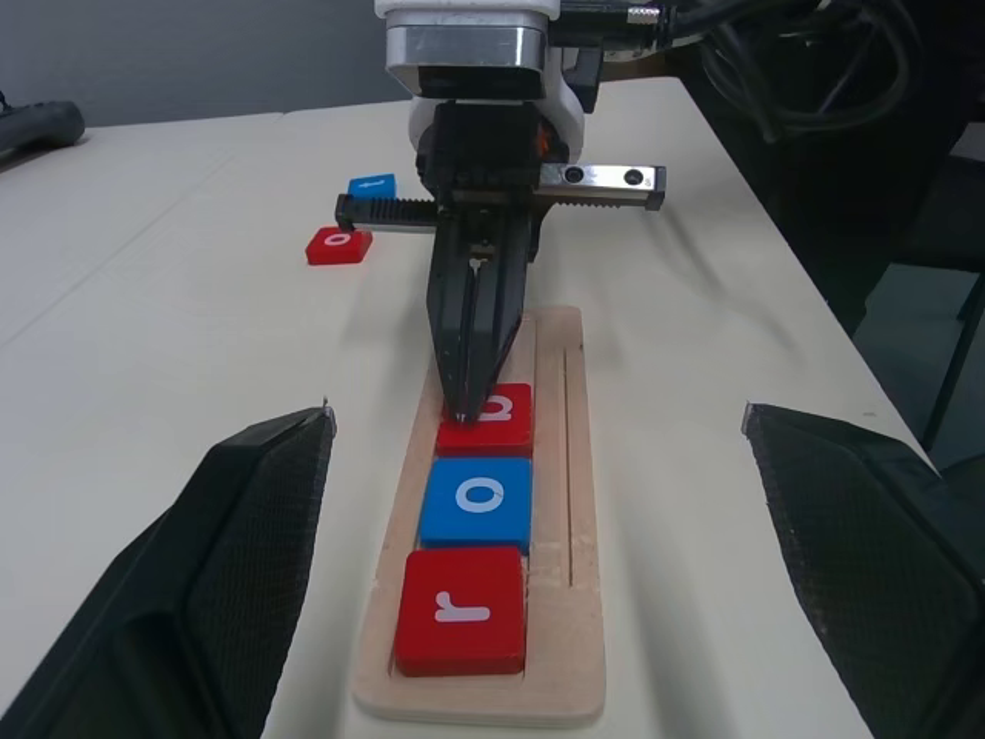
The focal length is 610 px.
Query: The blue block at (477, 496) is how far from the pale wooden tray at (559, 692), in inches? Format: JSON
Result: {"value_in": 2.2}
Query: Can you tell whether the blue block at (477, 496) is broader than 0.52 in? Format: JSON
Result: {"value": true}
Query: Given the blue block at (477, 496) and the pale wooden tray at (559, 692), return the one closer to the camera. Format: JSON
Result: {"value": "pale wooden tray"}
